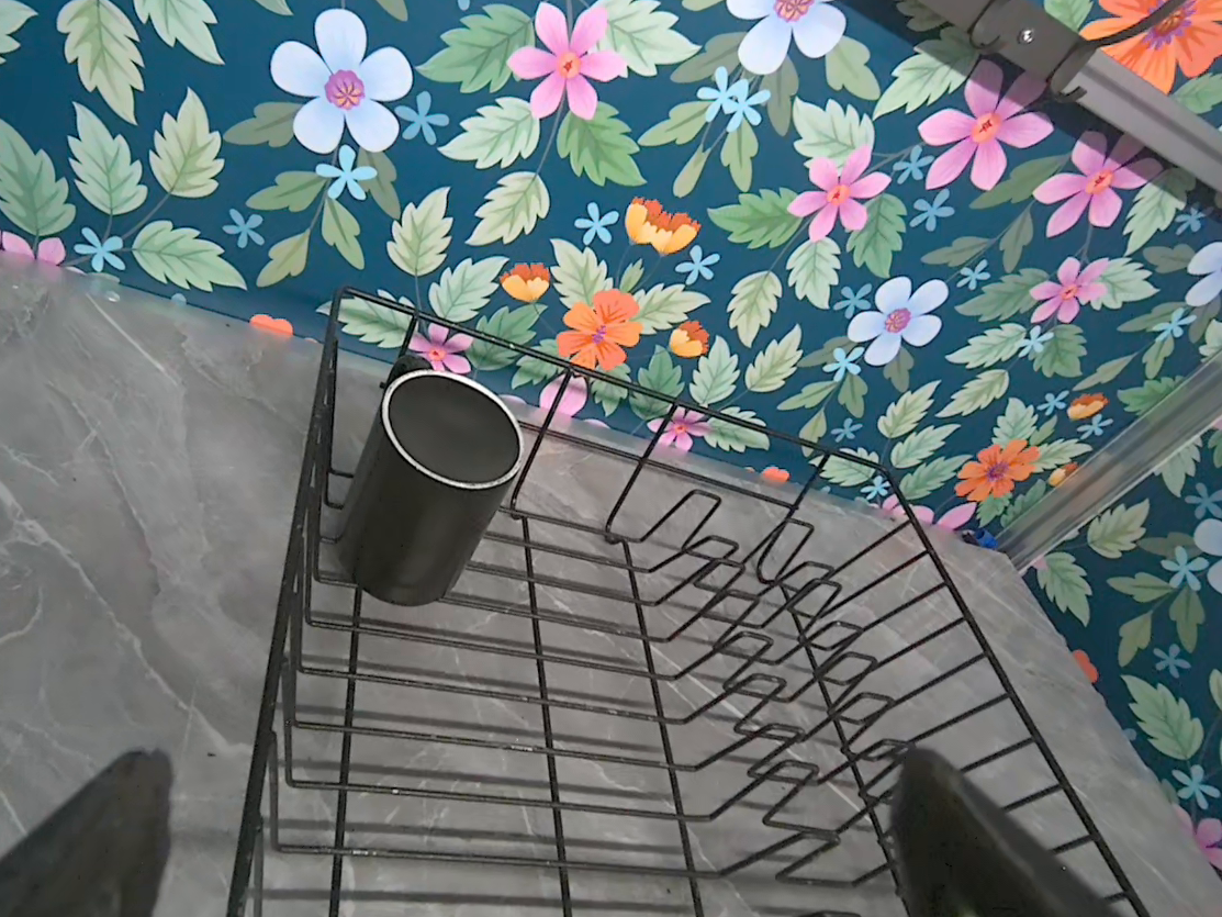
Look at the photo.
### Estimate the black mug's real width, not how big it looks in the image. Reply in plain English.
Maybe 7.4 centimetres.

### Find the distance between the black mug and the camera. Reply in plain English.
35.7 centimetres, roughly.

